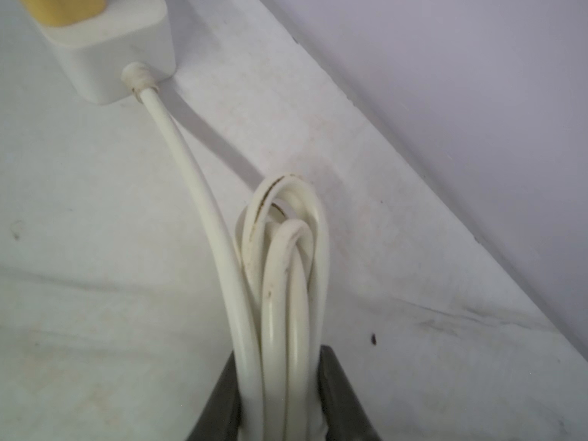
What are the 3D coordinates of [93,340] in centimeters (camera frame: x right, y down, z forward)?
(-7.4, 4.1, 9.2)

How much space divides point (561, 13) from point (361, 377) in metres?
0.183

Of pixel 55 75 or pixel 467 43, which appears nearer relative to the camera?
pixel 55 75

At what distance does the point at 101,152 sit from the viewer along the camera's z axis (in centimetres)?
10.7

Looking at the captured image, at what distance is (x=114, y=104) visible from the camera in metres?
0.114

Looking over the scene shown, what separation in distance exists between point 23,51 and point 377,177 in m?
0.185

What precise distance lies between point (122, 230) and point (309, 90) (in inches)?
4.90

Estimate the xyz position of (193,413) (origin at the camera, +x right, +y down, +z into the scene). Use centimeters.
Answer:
(-4.0, 7.0, 9.9)

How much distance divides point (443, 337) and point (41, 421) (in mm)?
179

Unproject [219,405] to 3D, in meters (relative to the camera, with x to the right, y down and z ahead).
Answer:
(-0.018, 0.041, 0.061)

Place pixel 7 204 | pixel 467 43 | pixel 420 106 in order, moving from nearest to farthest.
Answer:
pixel 7 204
pixel 467 43
pixel 420 106

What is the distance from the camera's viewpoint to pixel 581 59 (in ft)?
0.421

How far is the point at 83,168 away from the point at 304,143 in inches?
4.15

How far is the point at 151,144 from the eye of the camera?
115mm

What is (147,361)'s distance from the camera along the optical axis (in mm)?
97

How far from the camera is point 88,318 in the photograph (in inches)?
3.64

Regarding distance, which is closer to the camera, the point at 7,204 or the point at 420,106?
the point at 7,204

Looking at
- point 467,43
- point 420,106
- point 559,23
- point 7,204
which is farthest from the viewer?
point 420,106

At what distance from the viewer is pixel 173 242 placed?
10.8cm

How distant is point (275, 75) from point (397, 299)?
0.138 metres

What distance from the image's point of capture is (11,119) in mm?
99

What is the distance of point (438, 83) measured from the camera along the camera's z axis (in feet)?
0.547
